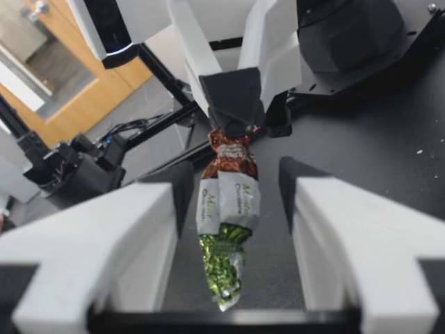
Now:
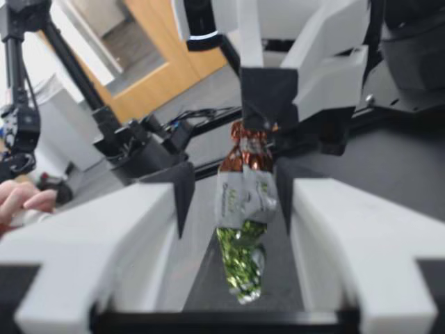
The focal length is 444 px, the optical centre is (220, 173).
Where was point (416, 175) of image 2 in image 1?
[341, 154]
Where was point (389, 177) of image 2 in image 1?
[317, 160]
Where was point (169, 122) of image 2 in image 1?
[100, 138]
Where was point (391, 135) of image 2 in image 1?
[314, 119]
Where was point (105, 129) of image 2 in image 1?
[32, 156]
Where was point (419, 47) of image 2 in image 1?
[326, 32]
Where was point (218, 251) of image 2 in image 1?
hidden
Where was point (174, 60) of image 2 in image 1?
[104, 74]
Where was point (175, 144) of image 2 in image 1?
[110, 161]
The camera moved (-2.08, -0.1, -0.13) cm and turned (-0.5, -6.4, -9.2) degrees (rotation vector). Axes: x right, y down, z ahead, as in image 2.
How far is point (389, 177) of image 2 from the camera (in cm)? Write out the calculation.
Same point in image 1: (317, 160)
Lens distortion: small
With the camera's turn undone = (317, 160) rotated by (0.5, 6.4, 9.2) degrees = (371, 176)
Disparity in x = 371 - 389 = -18 px
Pixels from centre = 371 - 220 = 151 px
Depth = (focal length * move right - pixels from centre * move ahead) / disparity = (444 * (-2.08) - 151 * (-0.13)) / (-18) = (-923.52 - (-19.63)) / (-18) = -903.89 / (-18) = 50.2 cm
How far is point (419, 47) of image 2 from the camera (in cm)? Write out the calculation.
Same point in image 1: (326, 32)
Lens distortion: small
With the camera's turn undone = (326, 32) rotated by (0.5, 6.4, 9.2) degrees = (403, 46)
Disparity in x = 403 - 419 = -16 px
Pixels from centre = 403 - 220 = 183 px
Depth = (focal length * move right - pixels from centre * move ahead) / disparity = (444 * (-2.08) - 183 * (-0.13)) / (-16) = (-923.52 - (-23.79)) / (-16) = -899.73 / (-16) = 56.2 cm
